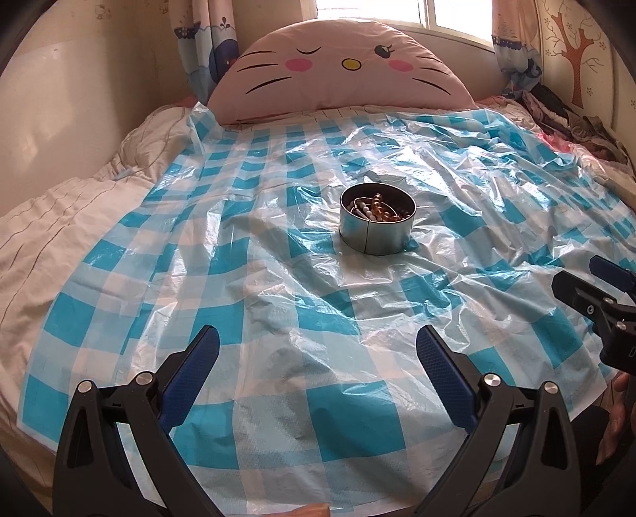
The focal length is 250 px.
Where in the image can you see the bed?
(60, 239)

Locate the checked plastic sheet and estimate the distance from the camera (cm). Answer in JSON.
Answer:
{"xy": [278, 278], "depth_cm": 26.2}

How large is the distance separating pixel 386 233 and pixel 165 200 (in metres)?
0.407

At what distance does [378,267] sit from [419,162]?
294 mm

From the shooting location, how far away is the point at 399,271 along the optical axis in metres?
0.261

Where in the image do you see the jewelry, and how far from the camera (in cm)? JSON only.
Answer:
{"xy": [378, 207], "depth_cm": 29.1}

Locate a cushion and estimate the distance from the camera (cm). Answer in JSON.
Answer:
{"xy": [338, 68], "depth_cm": 71.0}

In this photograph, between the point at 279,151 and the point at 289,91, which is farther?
the point at 289,91

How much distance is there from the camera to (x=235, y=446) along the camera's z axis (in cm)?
12.3

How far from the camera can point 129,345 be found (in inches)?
6.92

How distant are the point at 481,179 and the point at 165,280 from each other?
1.788 feet

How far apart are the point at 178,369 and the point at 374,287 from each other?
207 millimetres

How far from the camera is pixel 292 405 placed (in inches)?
5.72

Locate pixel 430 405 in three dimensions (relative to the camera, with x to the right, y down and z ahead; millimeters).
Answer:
(79, 101, 133)

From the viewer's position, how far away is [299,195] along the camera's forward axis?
38.0 centimetres

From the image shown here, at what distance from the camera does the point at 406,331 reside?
204mm

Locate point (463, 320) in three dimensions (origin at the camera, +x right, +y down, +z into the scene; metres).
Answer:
(0.138, 0.057, 0.193)

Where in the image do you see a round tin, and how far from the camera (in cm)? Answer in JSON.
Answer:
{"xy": [376, 235], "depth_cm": 27.9}

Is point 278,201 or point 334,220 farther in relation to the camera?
point 278,201

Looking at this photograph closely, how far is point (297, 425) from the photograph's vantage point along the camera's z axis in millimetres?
137

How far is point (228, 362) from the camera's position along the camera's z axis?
18.5cm

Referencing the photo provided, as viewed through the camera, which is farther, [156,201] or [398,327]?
[156,201]
